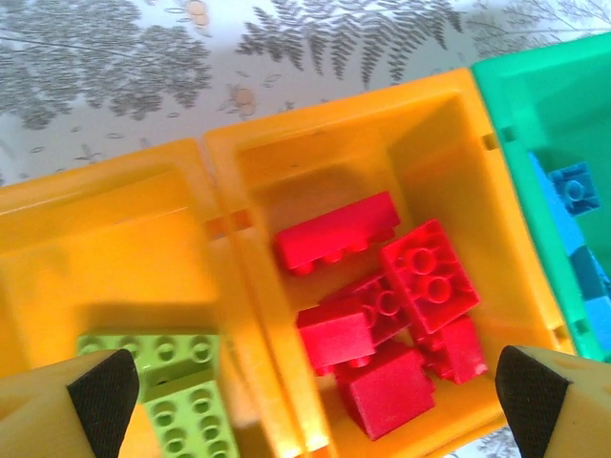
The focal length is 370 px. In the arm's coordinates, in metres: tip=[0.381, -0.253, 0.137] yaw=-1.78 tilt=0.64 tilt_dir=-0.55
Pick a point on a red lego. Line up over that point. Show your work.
Red lego: at (345, 231)
Spot straight below the gripper: (288, 342)
Gap right in the picture ≈ 0.036 m
Gap up in the picture ≈ 0.046 m
Picture right, in the arm's axes = (cos(yaw), sin(yaw)) = (cos(-1.78), sin(-1.78)) = (-0.208, -0.978)
Picture up, in the arm's axes = (-sin(yaw), cos(yaw)) = (0.978, -0.208)
Move = gap right × picture right + gap up × picture up = 0.036 × (-0.208, -0.978) + 0.046 × (0.978, -0.208) = (0.037, -0.045) m
Target = tip + move = (0.381, -0.253) + (0.037, -0.045) = (0.418, -0.298) m
Length of the move = √(0.037² + (-0.045)²) = 0.058 m
Lined up to begin with (within 0.02 m)? 0.058 ≥ 0.02, so no
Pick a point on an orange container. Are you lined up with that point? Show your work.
Orange container: at (416, 140)
Spot straight below the gripper: (288, 342)
Gap right in the picture ≈ 0.076 m
Gap up in the picture ≈ 0.095 m
Picture right, in the arm's axes = (cos(yaw), sin(yaw)) = (cos(-1.78), sin(-1.78)) = (-0.208, -0.978)
Picture up, in the arm's axes = (-sin(yaw), cos(yaw)) = (0.978, -0.208)
Move = gap right × picture right + gap up × picture up = 0.076 × (-0.208, -0.978) + 0.095 × (0.978, -0.208) = (0.077, -0.094) m
Target = tip + move = (0.381, -0.253) + (0.077, -0.094) = (0.458, -0.347) m
Length of the move = √(0.077² + (-0.094)²) = 0.122 m
Lined up (within 0.02 m)? 0.122 ≥ 0.02, so no
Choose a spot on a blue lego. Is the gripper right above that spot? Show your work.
Blue lego: at (574, 183)
Spot straight below the gripper: (288, 342)
Gap right in the picture ≈ 0.192 m
Gap up in the picture ≈ 0.081 m
Picture right, in the arm's axes = (cos(yaw), sin(yaw)) = (cos(-1.78), sin(-1.78)) = (-0.208, -0.978)
Picture up, in the arm's axes = (-sin(yaw), cos(yaw)) = (0.978, -0.208)
Move = gap right × picture right + gap up × picture up = 0.192 × (-0.208, -0.978) + 0.081 × (0.978, -0.208) = (0.039, -0.205) m
Target = tip + move = (0.381, -0.253) + (0.039, -0.205) = (0.420, -0.458) m
Length of the move = √(0.039² + (-0.205)²) = 0.209 m
Lined up (within 0.02 m)? 0.209 ≥ 0.02, so no
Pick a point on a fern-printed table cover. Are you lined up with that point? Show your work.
Fern-printed table cover: at (107, 78)
Spot straight below the gripper: (288, 342)
Gap right in the picture ≈ -0.087 m
Gap up in the picture ≈ 0.133 m
Picture right, in the arm's axes = (cos(yaw), sin(yaw)) = (cos(-1.78), sin(-1.78)) = (-0.208, -0.978)
Picture up, in the arm's axes = (-sin(yaw), cos(yaw)) = (0.978, -0.208)
Move = gap right × picture right + gap up × picture up = -0.087 × (-0.208, -0.978) + 0.133 × (0.978, -0.208) = (0.148, 0.057) m
Target = tip + move = (0.381, -0.253) + (0.148, 0.057) = (0.529, -0.196) m
Length of the move = √(0.148² + 0.057²) = 0.159 m
Lined up (within 0.02 m)? 0.159 ≥ 0.02, so no
